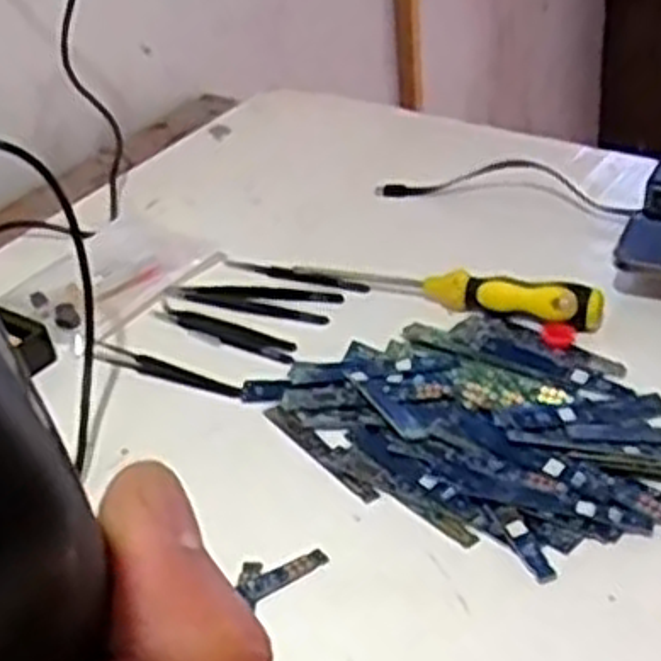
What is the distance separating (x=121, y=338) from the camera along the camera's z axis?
70.3cm

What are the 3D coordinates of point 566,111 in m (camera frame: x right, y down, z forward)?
(0.391, -0.362, 1.780)

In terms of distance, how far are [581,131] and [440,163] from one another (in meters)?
1.091

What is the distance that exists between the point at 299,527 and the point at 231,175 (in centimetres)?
41.6

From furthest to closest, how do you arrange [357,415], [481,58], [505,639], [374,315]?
[481,58] > [374,315] > [357,415] > [505,639]

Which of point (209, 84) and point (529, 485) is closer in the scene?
point (529, 485)

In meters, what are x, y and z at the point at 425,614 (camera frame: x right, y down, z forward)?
(0.045, 0.133, 0.496)

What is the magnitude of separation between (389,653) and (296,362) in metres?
0.220

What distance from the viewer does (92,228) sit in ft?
2.659

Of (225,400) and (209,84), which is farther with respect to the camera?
(209,84)

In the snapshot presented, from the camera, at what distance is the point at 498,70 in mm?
1620

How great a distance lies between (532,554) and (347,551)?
0.092 meters

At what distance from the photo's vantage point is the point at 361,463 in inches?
22.87

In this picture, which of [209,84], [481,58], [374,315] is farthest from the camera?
[481,58]

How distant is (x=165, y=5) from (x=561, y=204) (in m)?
0.459

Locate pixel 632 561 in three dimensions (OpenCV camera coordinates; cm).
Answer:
(14.7, 11.3, 51.1)

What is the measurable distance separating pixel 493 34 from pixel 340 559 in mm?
1215

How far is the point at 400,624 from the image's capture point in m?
0.492

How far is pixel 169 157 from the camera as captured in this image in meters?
0.915

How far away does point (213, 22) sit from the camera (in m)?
1.119

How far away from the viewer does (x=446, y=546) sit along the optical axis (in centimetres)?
52.9

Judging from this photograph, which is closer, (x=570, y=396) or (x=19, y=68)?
(x=570, y=396)

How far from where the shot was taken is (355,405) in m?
0.615
